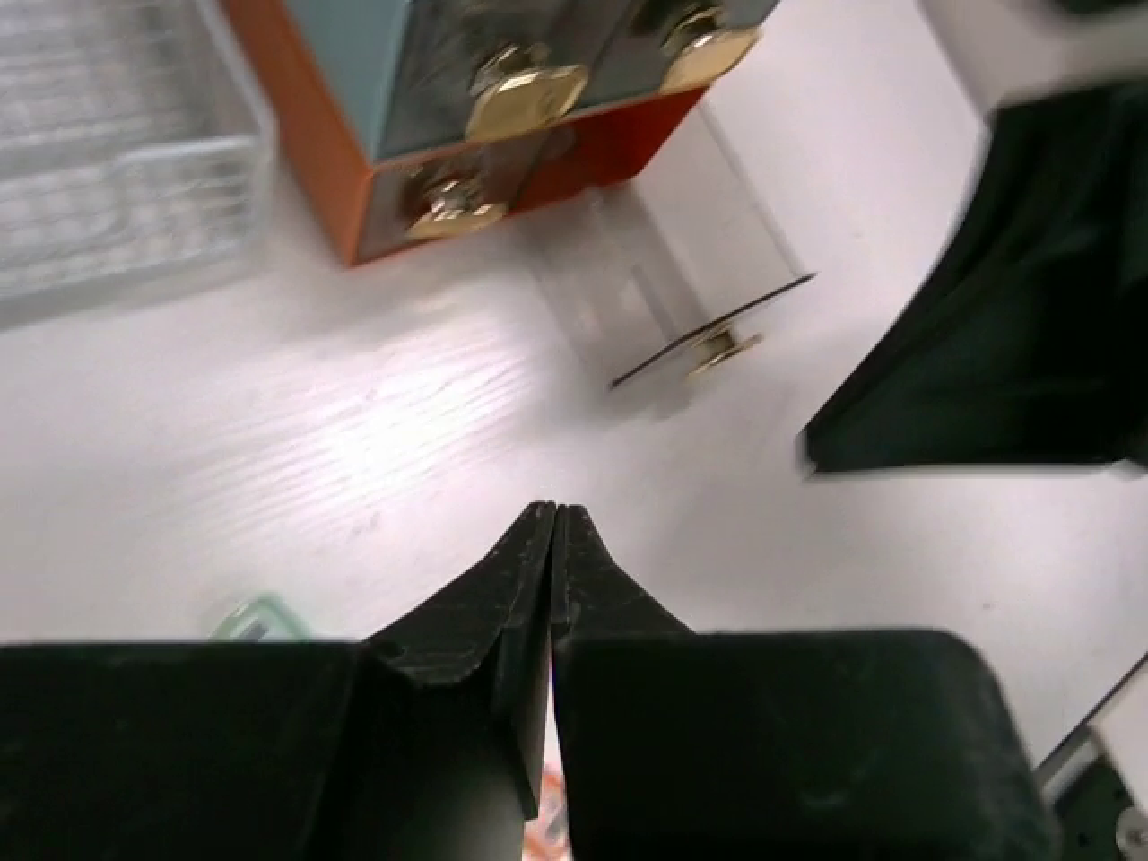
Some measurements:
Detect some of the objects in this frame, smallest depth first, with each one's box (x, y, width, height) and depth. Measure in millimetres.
small drawer cabinet: [221, 0, 557, 265]; 212 mm
white wire basket: [0, 0, 276, 298]; 273 mm

